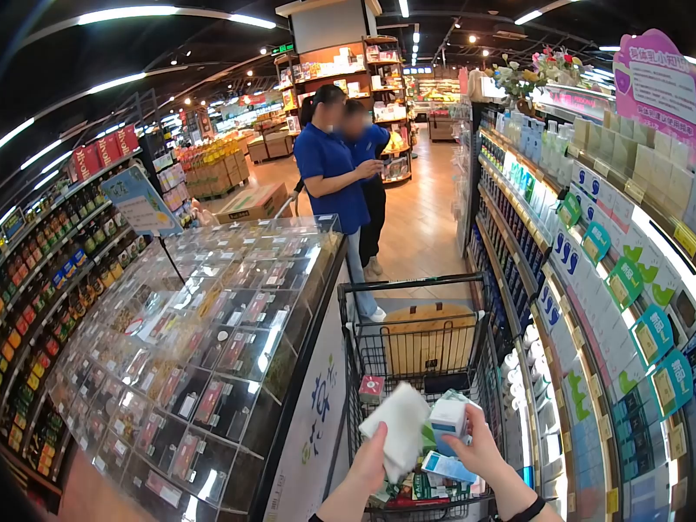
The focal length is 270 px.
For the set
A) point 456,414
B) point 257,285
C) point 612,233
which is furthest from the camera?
point 257,285

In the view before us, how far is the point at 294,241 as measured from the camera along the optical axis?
1.36m

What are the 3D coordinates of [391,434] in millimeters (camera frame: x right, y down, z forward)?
(69, 288, 374)

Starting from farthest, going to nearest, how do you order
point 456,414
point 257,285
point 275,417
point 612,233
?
point 257,285, point 275,417, point 612,233, point 456,414

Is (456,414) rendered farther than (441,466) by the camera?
No

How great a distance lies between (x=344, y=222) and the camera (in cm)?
159.8

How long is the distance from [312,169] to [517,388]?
60.90 inches

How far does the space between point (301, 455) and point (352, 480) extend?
77.0 cm

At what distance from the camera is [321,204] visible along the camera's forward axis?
1533 mm

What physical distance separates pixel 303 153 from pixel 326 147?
0.414 ft

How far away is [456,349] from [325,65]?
491.4 cm

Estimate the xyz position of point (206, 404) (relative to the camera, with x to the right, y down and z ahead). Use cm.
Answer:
(-43.7, 43.1, 64.3)

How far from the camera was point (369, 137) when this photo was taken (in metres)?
1.80

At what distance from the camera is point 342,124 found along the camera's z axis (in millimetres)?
1591

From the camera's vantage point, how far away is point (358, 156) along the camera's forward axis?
1.80m

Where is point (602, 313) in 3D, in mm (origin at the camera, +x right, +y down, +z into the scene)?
(664, 137, 449)

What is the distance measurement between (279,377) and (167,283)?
1.04 meters

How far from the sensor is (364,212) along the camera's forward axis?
1698mm

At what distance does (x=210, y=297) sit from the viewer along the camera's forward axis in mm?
1108

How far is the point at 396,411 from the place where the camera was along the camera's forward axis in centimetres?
40.1

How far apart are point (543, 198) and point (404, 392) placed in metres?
0.96

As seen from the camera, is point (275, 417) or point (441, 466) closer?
point (441, 466)
